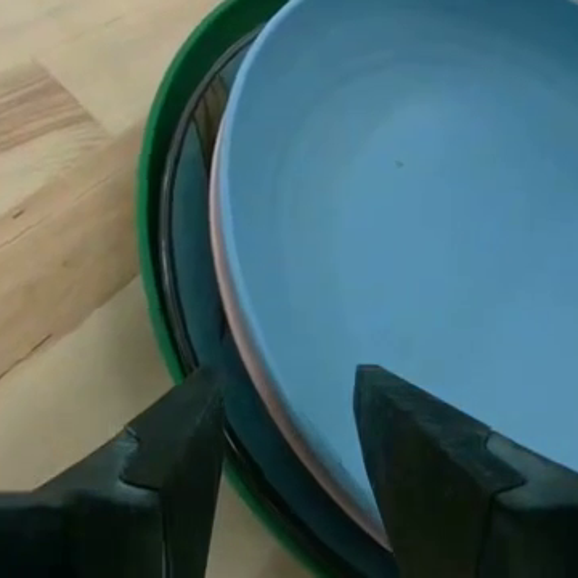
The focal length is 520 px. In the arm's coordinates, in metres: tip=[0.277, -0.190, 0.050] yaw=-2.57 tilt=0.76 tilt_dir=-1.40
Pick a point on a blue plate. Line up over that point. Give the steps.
Blue plate: at (487, 183)
Going straight down, the gripper lands at: (290, 385)
Error right in the image ≈ 0.085 m
Error up in the image ≈ 0.076 m
Image right, in the arm's axes = (cos(yaw), sin(yaw)) = (cos(-2.57), sin(-2.57)) = (-0.841, -0.541)
Image up, in the arm's axes = (-sin(yaw), cos(yaw)) = (0.541, -0.841)
Move = error right · image right + error up · image up = 0.085 · (-0.841, -0.541) + 0.076 · (0.541, -0.841) = (-0.030, -0.110) m
Target = tip + move = (0.277, -0.190) + (-0.030, -0.110) = (0.247, -0.300) m
Distance to move = √((-0.030)² + (-0.110)²) = 0.114 m
Lined up before the move (within 0.02 m)? 0.114 ≥ 0.02, so no
